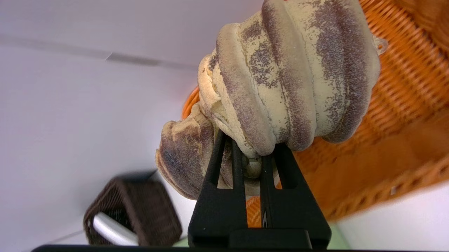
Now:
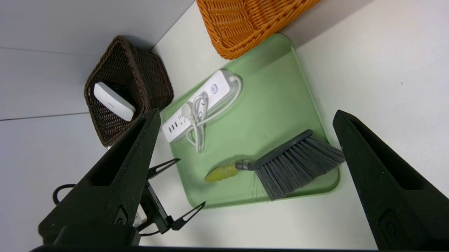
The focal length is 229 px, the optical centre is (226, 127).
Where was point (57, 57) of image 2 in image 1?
[48, 208]
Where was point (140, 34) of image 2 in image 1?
[138, 167]
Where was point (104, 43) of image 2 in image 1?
[99, 184]
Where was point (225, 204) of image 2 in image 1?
out of view
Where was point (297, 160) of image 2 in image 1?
out of view
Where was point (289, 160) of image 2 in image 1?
out of view
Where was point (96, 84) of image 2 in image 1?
[95, 217]
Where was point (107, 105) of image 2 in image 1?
[108, 237]
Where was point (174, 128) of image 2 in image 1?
out of view
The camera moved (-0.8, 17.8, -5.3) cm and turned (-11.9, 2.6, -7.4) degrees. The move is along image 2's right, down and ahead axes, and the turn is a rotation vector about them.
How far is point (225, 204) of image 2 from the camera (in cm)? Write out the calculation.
Same point in image 1: out of view, so can't triangulate
Depth ≈ 49.9 cm
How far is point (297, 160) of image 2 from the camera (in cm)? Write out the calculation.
Same point in image 1: out of view, so can't triangulate
Depth ≈ 33.4 cm
